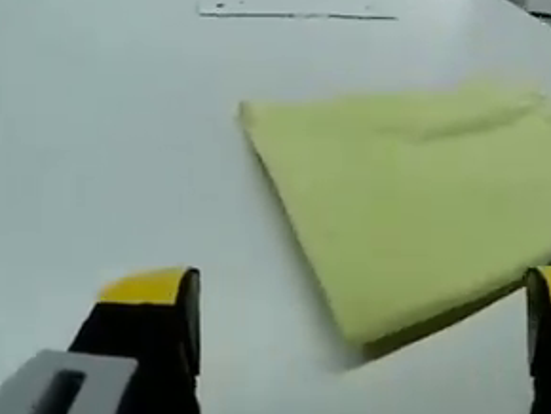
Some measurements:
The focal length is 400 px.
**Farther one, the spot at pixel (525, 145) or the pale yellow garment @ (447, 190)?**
The spot at pixel (525, 145)

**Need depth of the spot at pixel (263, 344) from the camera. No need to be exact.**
201 mm

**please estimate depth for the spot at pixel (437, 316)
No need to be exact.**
215 mm

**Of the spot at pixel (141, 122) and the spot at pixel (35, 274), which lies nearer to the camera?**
The spot at pixel (35, 274)

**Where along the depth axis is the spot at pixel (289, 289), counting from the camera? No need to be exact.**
224 mm

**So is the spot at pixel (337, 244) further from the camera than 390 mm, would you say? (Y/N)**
N

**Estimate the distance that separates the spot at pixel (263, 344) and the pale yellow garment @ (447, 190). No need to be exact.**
182 mm

